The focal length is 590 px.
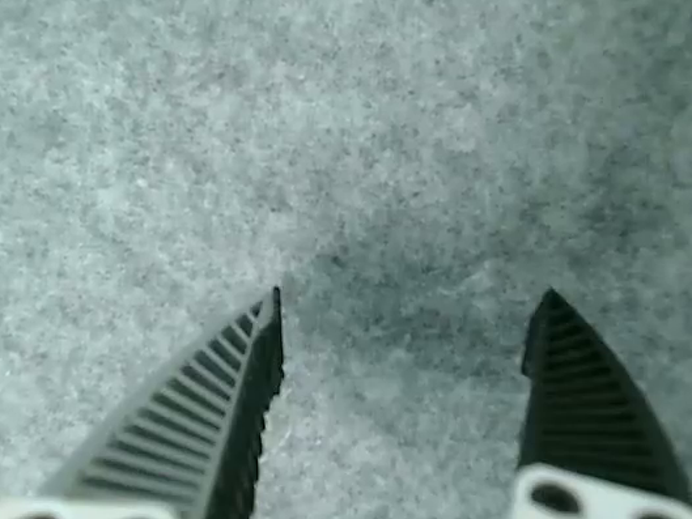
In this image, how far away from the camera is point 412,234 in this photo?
13.1cm

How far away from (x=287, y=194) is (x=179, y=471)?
6.7 cm

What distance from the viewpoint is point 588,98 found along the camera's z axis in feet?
0.405

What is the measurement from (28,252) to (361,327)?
0.079 m

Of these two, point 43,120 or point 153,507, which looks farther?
point 43,120

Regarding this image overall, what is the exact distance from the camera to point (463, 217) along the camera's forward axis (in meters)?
0.129

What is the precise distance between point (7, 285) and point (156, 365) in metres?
0.039

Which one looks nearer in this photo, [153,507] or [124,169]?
[153,507]

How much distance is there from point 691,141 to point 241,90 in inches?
3.78

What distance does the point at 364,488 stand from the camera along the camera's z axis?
0.467 ft

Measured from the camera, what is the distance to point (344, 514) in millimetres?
144

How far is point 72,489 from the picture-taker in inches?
3.07

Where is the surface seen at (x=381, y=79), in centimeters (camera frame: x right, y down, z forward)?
(0.8, -3.9, 12.6)

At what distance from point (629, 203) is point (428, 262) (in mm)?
44

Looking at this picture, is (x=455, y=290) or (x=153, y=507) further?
(x=455, y=290)

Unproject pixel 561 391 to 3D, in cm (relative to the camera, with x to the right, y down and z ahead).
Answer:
(3.5, 2.1, 9.6)

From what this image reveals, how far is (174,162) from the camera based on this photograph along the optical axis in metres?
0.132

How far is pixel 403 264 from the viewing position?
0.132 metres

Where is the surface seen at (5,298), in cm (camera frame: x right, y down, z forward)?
(-8.0, 0.9, 13.9)

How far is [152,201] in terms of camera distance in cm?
13.4

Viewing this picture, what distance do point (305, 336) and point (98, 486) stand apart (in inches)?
2.49
